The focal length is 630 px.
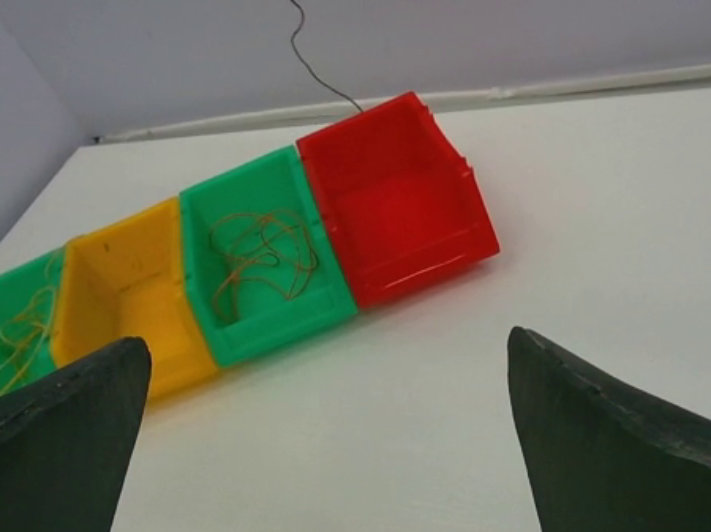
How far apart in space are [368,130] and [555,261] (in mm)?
208

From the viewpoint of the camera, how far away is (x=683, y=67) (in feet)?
1.957

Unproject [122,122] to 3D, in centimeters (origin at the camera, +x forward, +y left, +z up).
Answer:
(91.6, 34.5, 21.3)

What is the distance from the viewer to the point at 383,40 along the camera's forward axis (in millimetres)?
680

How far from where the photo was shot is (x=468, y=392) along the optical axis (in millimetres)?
439

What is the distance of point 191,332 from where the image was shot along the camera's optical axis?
0.492m

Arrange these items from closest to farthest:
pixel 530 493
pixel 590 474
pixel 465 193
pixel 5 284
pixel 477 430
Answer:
pixel 590 474
pixel 530 493
pixel 477 430
pixel 465 193
pixel 5 284

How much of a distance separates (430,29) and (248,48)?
22.4cm

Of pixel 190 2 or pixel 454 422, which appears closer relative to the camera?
pixel 454 422

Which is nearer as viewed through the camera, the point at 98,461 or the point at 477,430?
the point at 98,461

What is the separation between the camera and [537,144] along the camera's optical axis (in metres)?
0.588

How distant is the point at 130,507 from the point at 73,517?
1.321 ft

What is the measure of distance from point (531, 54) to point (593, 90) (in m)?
0.072

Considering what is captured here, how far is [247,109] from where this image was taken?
822 millimetres

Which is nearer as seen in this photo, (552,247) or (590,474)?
(590,474)

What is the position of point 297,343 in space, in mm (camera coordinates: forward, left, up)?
(522, 48, -65)

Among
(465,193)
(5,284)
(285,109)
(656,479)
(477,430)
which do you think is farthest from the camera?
(285,109)

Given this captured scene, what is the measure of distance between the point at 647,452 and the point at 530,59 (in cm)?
62.9

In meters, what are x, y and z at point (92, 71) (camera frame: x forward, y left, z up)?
(0.851, 0.362, 0.268)

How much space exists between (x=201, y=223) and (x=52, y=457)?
1.628 ft

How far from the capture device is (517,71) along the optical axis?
661 mm

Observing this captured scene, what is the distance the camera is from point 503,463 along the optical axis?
1.303 feet

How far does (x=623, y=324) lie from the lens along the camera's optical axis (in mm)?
435
